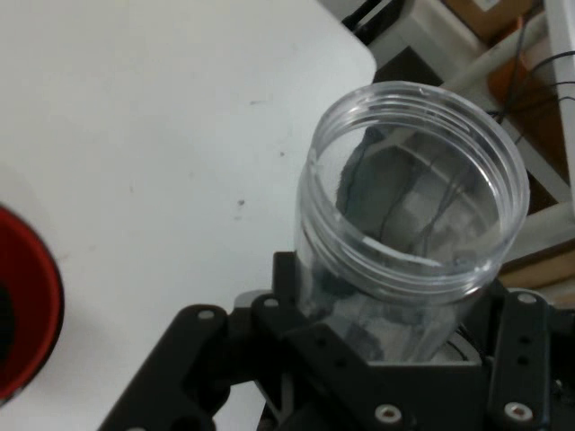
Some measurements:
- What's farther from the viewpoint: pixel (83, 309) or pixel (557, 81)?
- pixel (557, 81)
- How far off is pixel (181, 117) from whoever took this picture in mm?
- 577mm
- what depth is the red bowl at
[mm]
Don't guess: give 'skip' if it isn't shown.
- 381mm
